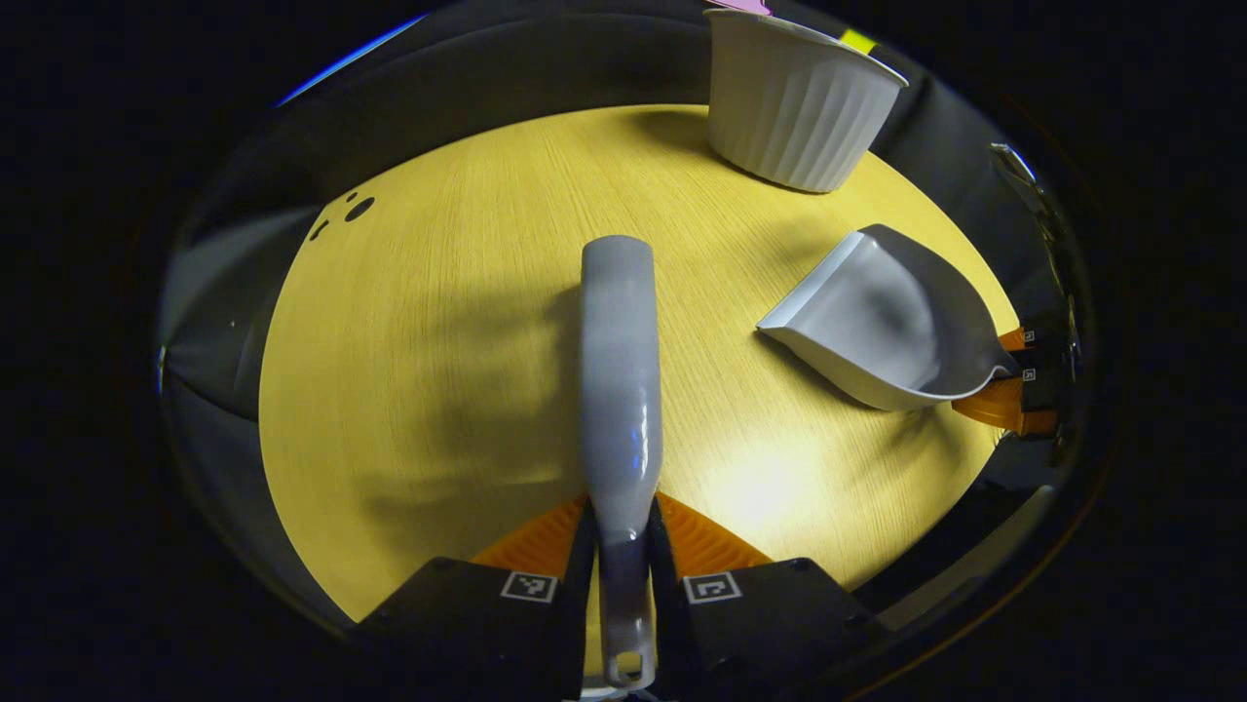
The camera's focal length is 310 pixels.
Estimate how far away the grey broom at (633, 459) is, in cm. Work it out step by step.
Physical size ≈ 2.7 cm
Edge pixels: (583, 460), (661, 459)
Size in the image = √((661 − 583)² + (460 − 459)²) = 78 px
Distance from the camera = focal length × physical size / size in the image = 310 × 2.7 / 78 = 10.7 cm
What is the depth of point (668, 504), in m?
0.114
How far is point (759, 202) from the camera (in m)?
0.208
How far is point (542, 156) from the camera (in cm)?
22.8
